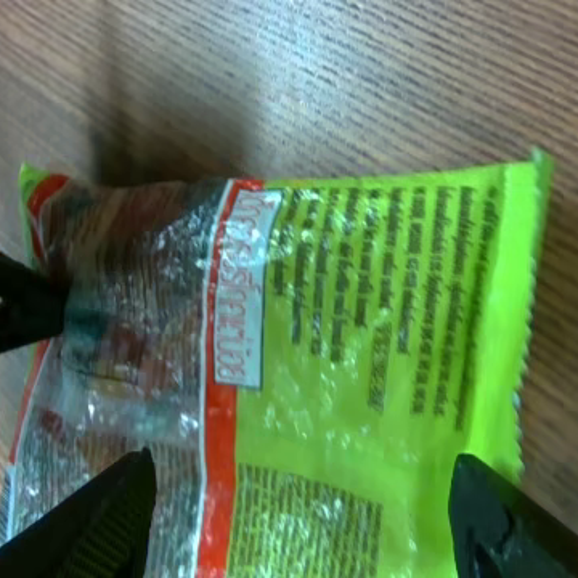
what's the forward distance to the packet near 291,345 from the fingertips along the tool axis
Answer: Looks like 3.2 cm.
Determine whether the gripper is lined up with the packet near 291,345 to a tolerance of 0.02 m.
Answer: yes
